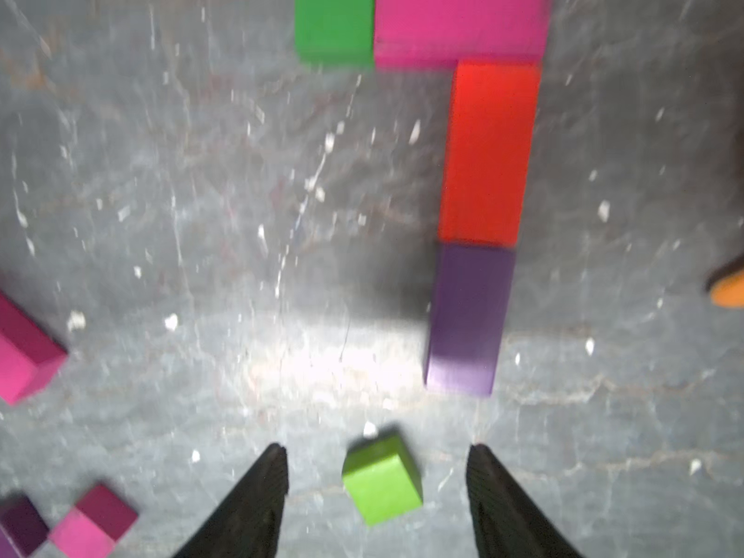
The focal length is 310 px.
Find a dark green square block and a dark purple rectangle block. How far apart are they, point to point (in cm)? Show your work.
Dark green square block: pixel (336, 29), depth ≈ 11.3 cm
Dark purple rectangle block: pixel (466, 319), depth ≈ 13.1 cm
Difference in the image plane ≈ 11.3 cm
Depth difference = 13.1 − 11.3 = 1.8 cm
Total distance = √(difference in the image plane² + depth difference²) = √(11.3² + 1.8²) = 11.4 cm
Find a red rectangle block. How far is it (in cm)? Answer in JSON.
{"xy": [488, 154], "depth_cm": 11.8}
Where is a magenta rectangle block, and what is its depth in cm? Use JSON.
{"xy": [459, 34], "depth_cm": 11.1}
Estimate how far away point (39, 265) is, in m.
0.157
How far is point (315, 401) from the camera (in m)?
0.161
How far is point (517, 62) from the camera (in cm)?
11.2
